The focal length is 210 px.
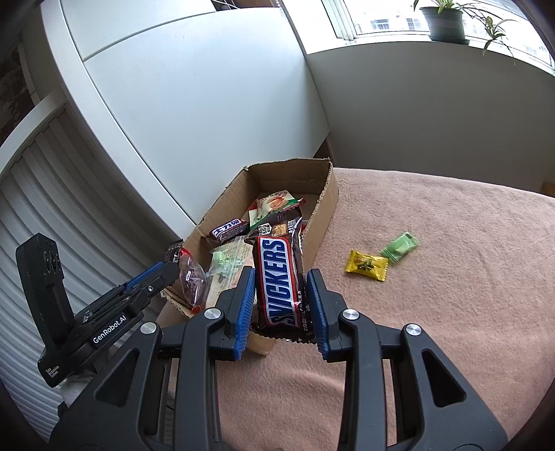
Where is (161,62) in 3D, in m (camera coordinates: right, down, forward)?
(-0.192, -0.257, 0.239)

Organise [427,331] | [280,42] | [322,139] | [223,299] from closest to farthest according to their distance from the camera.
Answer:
[223,299] < [427,331] < [280,42] < [322,139]

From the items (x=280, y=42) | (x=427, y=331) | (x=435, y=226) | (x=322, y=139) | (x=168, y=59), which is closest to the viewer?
(x=427, y=331)

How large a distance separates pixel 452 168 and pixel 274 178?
2.206 ft

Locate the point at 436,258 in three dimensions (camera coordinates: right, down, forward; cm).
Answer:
(17.8, 4.3, 18.9)

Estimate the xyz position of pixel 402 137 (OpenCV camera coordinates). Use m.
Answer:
(0.427, -0.284, 0.610)

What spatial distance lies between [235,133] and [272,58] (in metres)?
0.268

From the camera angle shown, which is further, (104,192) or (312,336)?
(104,192)

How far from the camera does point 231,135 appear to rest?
0.397 m

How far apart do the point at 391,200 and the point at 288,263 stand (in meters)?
0.224

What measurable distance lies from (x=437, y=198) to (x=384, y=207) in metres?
0.084

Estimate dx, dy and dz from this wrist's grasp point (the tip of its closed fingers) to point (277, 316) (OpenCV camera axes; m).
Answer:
(-0.002, 0.011, -0.032)

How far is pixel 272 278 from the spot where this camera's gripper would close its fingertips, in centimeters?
2.0

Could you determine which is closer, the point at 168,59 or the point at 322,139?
the point at 168,59

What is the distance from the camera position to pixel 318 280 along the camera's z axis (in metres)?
0.101

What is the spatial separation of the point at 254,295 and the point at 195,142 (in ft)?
1.026

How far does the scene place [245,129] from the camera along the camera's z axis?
42.6 cm

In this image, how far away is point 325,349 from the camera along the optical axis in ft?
0.213

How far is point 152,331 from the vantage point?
0.200ft

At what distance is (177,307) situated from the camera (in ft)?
0.664

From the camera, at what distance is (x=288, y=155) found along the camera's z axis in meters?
0.564

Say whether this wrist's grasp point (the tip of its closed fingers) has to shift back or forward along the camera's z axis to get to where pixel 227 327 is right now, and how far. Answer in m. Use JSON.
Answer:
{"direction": "back", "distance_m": 0.056}

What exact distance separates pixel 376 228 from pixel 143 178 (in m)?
0.327

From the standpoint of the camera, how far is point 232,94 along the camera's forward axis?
0.380 meters

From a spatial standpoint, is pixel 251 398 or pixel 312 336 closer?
pixel 312 336

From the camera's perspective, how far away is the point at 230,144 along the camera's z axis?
398 millimetres

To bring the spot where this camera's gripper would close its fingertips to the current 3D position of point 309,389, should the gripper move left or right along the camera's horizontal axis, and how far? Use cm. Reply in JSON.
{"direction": "right", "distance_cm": 2.8}
